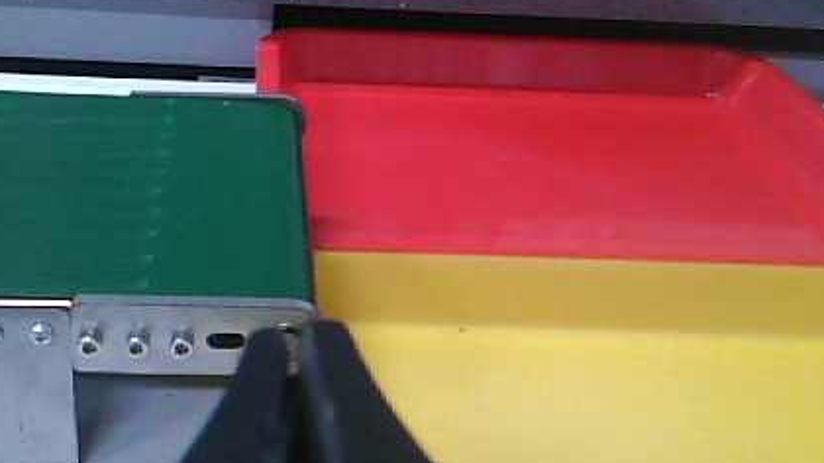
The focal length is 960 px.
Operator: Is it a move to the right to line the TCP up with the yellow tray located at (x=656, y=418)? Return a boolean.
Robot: true
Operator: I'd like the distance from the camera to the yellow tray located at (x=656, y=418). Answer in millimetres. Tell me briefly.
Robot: I'd estimate 366mm.
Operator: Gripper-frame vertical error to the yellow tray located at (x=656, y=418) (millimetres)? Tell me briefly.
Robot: A correction of 157mm down.
